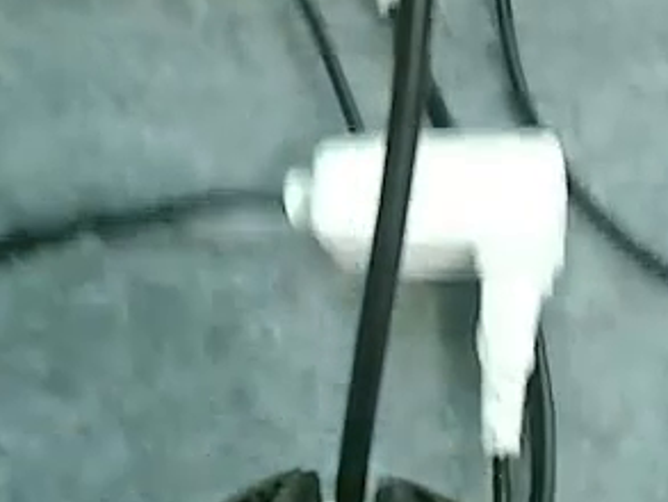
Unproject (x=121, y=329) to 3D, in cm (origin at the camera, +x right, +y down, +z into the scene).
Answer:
(-4.5, 1.7, 22.5)

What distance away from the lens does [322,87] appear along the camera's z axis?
23.9 cm

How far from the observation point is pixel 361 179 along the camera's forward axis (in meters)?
0.199

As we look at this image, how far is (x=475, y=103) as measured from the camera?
232mm

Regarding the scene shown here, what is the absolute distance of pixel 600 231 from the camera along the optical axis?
0.218 meters

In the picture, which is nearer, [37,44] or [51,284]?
[51,284]

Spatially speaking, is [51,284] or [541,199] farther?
[51,284]

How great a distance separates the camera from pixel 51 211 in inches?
9.33

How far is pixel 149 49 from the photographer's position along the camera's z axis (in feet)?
0.814

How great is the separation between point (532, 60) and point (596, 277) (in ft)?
0.176

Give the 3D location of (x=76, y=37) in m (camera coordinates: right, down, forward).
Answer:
(-0.060, -0.050, 0.252)

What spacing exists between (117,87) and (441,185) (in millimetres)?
90

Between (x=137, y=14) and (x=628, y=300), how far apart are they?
13.2 centimetres

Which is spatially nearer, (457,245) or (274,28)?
(457,245)

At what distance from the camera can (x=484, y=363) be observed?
0.632 feet

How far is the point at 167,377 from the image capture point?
0.220 metres

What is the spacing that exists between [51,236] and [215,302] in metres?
0.040

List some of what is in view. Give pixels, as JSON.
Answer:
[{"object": "loose plug", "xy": [425, 208]}]
